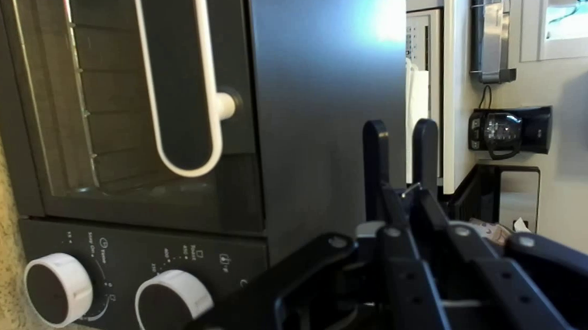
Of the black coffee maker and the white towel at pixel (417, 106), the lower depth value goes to the white towel.
